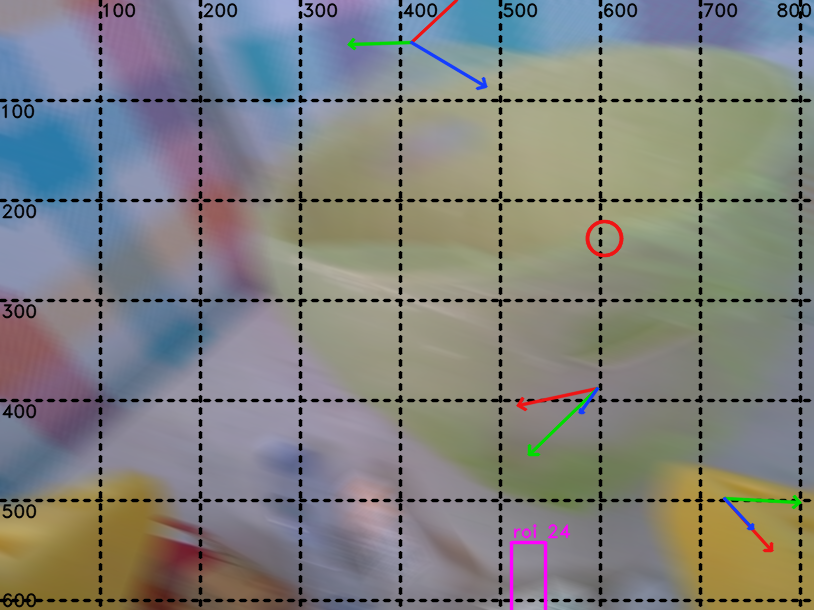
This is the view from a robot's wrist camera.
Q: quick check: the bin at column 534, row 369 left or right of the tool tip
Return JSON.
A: {"result": "right"}
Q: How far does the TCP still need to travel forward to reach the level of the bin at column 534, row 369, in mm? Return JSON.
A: {"result_mm": 82}
